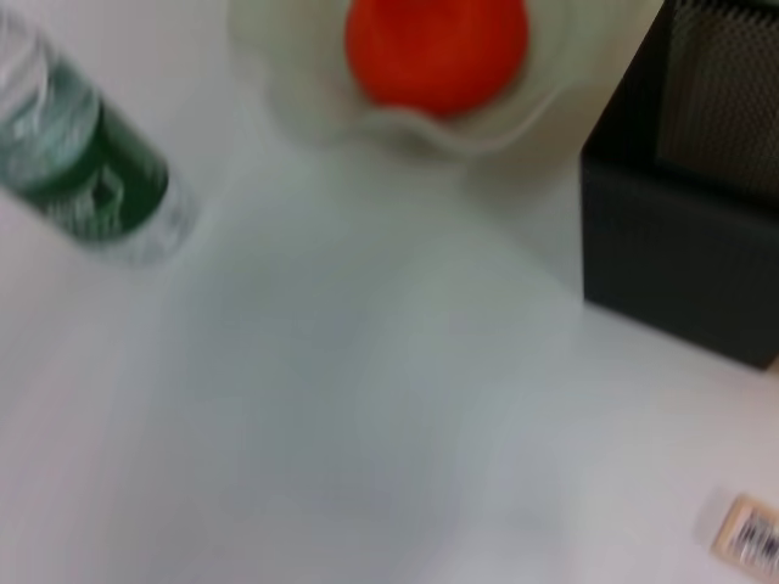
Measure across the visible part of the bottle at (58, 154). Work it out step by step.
Physical size ≈ 5.5 cm
Endpoints: (17, 196), (109, 105)
Size in the image = √((109 − 17)² + (196 − 105)²) = 129 px
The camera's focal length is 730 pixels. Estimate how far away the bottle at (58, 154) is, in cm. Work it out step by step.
Distance from the camera = focal length × physical size / size in the image = 730 × 5.5 / 129 = 31.1 cm
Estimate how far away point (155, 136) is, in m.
0.415
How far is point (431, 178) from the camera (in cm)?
35.6
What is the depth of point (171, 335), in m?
0.356
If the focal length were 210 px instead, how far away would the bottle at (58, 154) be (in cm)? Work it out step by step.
Distance from the camera = focal length × physical size / size in the image = 210 × 5.5 / 129 = 9.0 cm
